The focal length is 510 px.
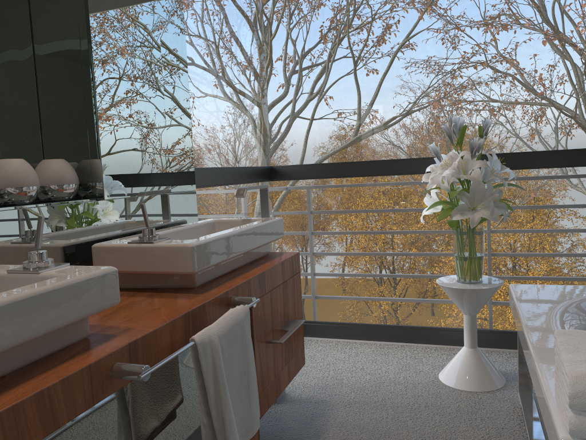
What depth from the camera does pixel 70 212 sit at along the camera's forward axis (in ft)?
5.03

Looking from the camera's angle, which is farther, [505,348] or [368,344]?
[368,344]

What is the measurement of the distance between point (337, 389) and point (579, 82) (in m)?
12.7

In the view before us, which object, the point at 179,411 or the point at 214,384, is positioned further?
the point at 179,411

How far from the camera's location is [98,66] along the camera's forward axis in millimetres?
1638

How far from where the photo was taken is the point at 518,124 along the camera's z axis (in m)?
4.31

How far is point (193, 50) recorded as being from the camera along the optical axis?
4.37m

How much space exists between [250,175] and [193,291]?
1431mm

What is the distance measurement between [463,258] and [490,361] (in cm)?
69

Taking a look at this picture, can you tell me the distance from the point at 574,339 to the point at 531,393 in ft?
4.12

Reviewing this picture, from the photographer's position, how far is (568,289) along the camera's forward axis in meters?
2.07

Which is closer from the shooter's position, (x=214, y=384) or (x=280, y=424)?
(x=214, y=384)

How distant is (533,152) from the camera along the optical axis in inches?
105

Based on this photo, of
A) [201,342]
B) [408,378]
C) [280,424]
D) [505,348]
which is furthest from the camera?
[505,348]

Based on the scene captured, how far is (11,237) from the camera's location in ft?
4.37

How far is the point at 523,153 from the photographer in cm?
269

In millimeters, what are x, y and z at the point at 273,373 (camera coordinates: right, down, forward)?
(-70, 564, 1809)

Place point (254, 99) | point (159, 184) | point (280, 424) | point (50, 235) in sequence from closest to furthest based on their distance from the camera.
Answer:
point (50, 235)
point (159, 184)
point (280, 424)
point (254, 99)

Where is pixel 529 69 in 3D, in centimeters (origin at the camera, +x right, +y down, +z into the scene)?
(200, -123, 430)

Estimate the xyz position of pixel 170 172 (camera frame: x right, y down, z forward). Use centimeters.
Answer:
(-50, -17, 205)

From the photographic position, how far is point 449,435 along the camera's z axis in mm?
1955

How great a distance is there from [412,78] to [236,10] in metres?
1.82

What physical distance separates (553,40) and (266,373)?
1108 cm
